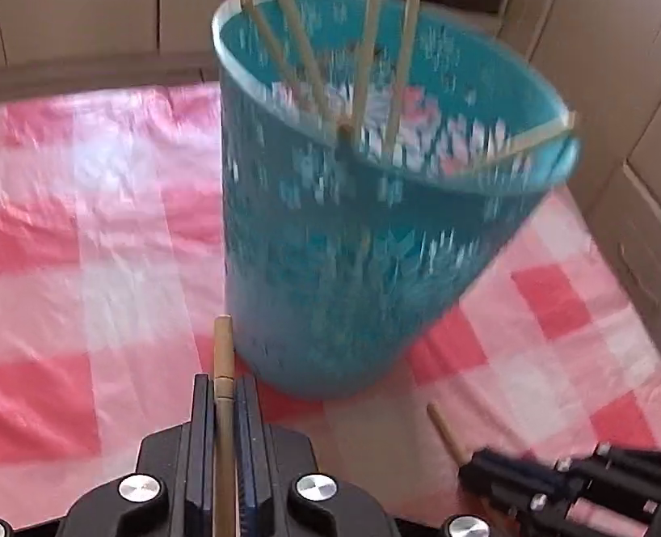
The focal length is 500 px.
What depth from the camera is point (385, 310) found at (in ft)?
0.576

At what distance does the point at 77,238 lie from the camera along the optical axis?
265mm

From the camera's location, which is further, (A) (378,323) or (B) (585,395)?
(B) (585,395)

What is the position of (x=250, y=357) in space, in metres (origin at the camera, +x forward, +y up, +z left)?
(0.239, -0.044, 0.039)

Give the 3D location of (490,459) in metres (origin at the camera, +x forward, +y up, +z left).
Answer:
(0.226, -0.093, -0.083)

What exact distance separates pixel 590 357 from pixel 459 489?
0.476ft

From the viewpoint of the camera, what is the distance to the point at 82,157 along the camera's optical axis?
1.006 ft

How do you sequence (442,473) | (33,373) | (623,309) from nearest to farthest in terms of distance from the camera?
1. (33,373)
2. (442,473)
3. (623,309)

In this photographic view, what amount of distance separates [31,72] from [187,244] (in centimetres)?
101.0

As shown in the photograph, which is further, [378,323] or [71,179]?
[71,179]

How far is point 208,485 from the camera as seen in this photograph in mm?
81

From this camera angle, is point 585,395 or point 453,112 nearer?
point 453,112

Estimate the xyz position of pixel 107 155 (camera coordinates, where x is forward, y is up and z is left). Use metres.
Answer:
(0.314, 0.080, 0.152)

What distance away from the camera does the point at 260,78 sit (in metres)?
0.178

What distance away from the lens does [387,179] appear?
0.124 m

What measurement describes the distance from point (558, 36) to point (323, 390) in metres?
0.967

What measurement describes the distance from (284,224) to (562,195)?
348mm

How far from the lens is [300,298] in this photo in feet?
0.584

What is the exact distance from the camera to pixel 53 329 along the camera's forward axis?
22.7 cm

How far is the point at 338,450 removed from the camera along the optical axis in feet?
0.759

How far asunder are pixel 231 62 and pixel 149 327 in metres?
0.160

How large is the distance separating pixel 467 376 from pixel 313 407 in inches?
3.71

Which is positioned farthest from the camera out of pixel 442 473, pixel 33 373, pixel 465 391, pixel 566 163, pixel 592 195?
pixel 592 195
